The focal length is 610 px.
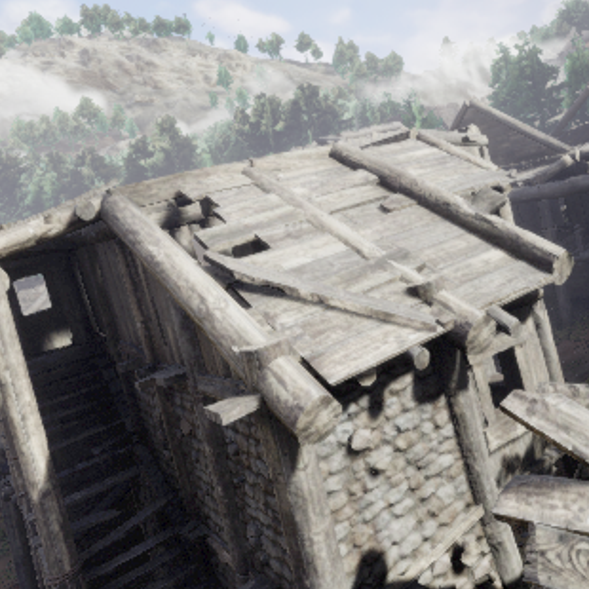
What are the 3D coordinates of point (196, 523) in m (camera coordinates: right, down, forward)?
(-1.55, 3.94, 11.67)

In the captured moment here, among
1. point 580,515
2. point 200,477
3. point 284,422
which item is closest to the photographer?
point 580,515

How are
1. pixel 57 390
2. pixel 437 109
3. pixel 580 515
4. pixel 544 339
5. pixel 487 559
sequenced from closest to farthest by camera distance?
pixel 580 515, pixel 487 559, pixel 544 339, pixel 57 390, pixel 437 109

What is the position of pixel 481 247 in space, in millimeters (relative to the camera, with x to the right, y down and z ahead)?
(3089, -765, 9561)

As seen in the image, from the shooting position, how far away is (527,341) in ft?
30.8

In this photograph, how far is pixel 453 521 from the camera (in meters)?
8.34

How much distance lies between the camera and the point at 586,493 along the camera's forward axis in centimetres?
409

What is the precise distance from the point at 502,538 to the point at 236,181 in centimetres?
765

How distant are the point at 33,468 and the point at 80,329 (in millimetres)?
5162

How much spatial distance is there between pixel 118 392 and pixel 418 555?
8.75 m

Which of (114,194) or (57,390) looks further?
(57,390)

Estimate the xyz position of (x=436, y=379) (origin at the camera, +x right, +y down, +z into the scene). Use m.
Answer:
(2.01, 1.16, 8.38)

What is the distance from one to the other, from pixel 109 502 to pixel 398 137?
1238 cm

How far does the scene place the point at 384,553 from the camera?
7.83 m

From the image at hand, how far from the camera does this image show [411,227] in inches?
403

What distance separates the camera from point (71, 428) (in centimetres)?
1564

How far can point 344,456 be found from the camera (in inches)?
304

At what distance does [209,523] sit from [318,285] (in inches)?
196

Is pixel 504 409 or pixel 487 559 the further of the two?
pixel 487 559

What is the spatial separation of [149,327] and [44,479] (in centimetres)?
275

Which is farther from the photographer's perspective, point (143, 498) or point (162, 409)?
point (143, 498)

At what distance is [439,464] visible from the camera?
8.32 meters

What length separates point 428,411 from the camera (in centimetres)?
831
